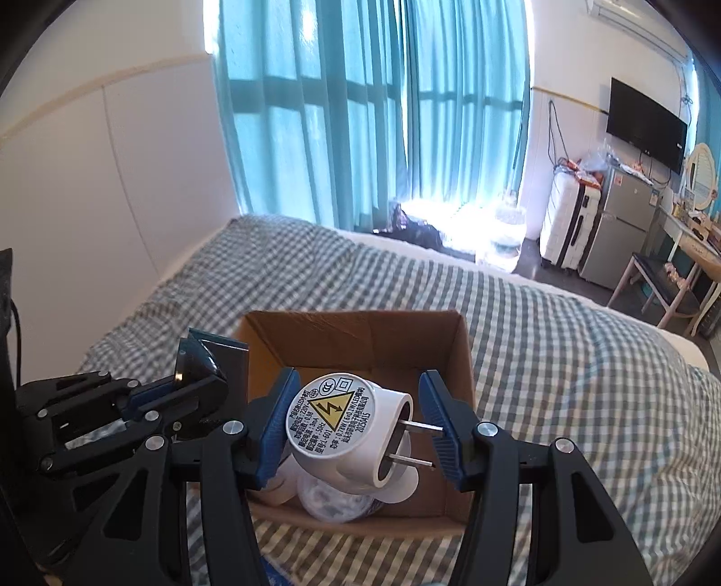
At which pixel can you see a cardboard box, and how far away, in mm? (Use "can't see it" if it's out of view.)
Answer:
[356, 334], 279 millimetres
